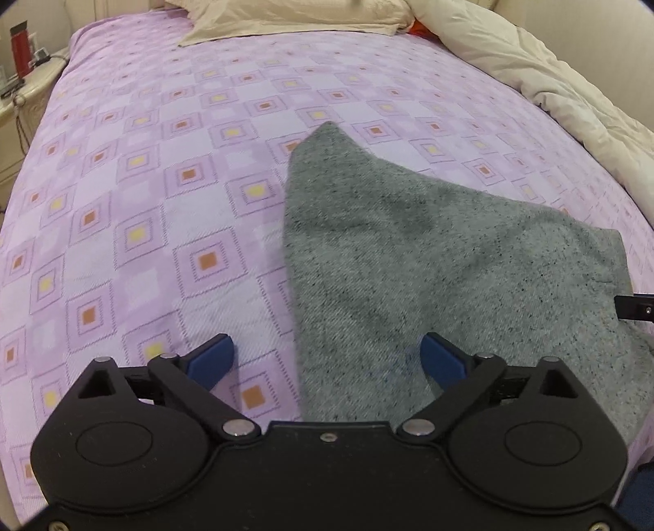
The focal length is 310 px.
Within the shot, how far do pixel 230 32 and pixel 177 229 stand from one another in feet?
1.726

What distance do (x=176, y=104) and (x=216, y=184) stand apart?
155 mm

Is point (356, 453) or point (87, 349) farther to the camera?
point (87, 349)

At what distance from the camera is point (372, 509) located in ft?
0.127

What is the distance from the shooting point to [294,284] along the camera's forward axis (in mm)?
151

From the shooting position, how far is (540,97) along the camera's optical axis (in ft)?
1.665

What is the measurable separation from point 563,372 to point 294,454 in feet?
0.272

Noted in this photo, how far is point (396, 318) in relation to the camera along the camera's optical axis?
0.471 ft

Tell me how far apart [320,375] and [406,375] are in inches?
1.56

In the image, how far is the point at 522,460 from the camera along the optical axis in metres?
0.043

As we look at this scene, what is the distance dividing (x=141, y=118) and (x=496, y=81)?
73.3 cm

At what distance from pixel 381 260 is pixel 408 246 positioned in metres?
0.021

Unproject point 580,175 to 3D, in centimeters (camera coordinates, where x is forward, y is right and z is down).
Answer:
(34.3, 39.2, -14.4)

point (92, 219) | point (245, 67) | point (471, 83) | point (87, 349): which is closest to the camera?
point (87, 349)

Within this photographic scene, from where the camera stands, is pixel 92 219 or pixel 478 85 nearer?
pixel 92 219

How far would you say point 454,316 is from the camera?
146 mm

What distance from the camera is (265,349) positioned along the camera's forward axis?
139mm

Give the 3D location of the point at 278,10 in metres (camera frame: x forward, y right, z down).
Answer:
(0.477, -0.113, -0.554)

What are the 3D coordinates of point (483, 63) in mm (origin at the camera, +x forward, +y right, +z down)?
(574, 388, -513)

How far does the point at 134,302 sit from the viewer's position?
0.471 feet

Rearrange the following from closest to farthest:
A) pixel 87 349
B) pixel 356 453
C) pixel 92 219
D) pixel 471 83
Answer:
pixel 356 453 < pixel 87 349 < pixel 92 219 < pixel 471 83

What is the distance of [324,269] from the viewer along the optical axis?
0.154 m
